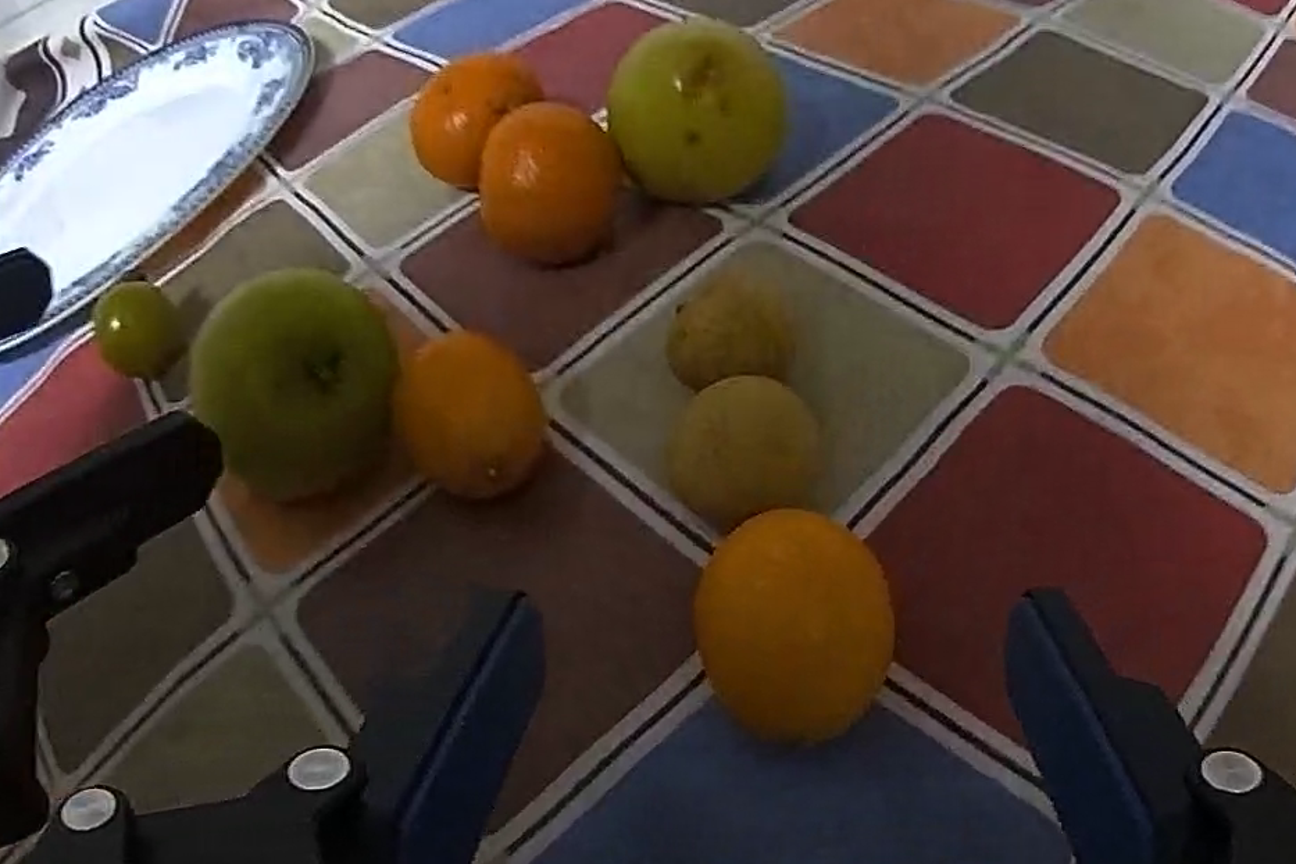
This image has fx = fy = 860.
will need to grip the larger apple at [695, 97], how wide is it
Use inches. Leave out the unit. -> 1.7
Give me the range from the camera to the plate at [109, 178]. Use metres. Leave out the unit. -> 0.283
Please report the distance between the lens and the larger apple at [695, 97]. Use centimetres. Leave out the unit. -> 19.8
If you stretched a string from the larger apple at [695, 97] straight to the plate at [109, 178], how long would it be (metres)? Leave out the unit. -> 0.282
